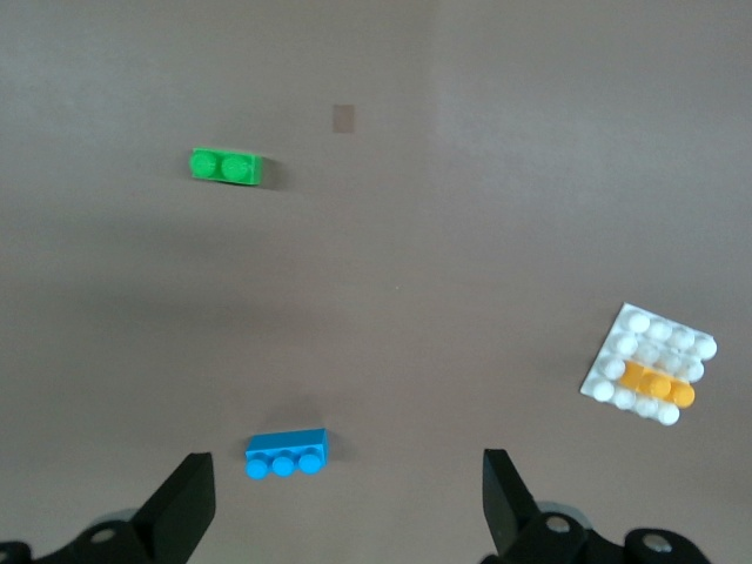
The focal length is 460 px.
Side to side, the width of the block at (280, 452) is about five centimetres.
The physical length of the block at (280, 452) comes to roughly ten centimetres.
